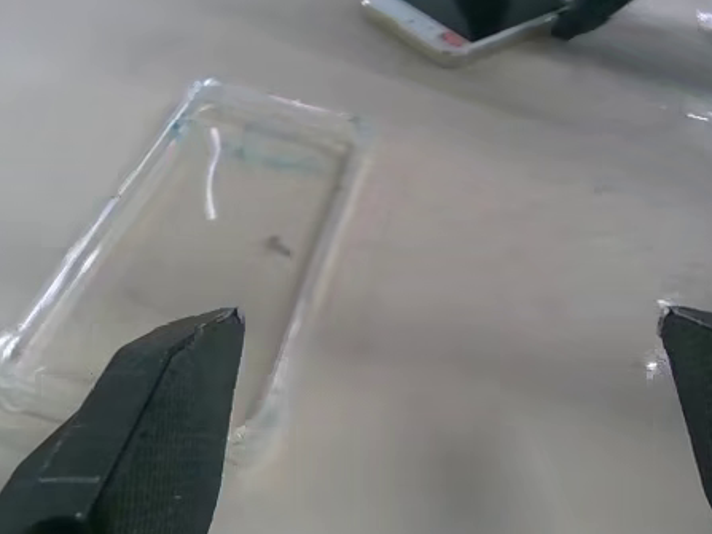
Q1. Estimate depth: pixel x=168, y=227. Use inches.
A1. It's 6.7in away.

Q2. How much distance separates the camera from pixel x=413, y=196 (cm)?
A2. I'd say 19.2cm.

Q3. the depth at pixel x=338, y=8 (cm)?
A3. Roughly 26.6cm.

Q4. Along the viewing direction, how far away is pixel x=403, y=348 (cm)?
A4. Its depth is about 15.2cm.

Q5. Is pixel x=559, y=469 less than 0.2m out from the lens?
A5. yes

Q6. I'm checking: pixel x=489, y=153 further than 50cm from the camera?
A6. no

